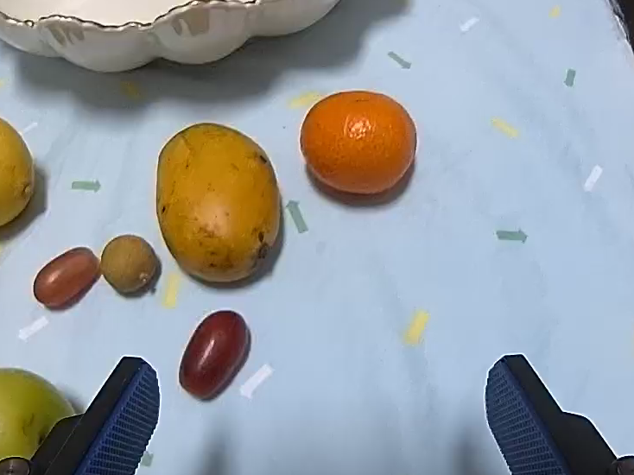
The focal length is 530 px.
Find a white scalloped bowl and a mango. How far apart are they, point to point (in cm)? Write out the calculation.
White scalloped bowl: at (107, 40), depth ~ 21.4 cm
Mango: at (219, 201), depth ~ 18.9 cm
Offset in the image plane ~ 9.4 cm
Depth offset = 21.4 - 18.9 = 2.5 cm
Straight-line distance = sqrt(offset in the image plane**2 + depth offset**2) = sqrt(9.4**2 + 2.5**2) = 9.7 cm
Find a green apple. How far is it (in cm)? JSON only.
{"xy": [2, 419], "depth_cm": 13.7}
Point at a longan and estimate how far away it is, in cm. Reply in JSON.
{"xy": [130, 264], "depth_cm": 19.6}
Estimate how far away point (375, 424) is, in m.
0.17
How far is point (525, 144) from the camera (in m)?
0.24
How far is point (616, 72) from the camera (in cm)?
25.6
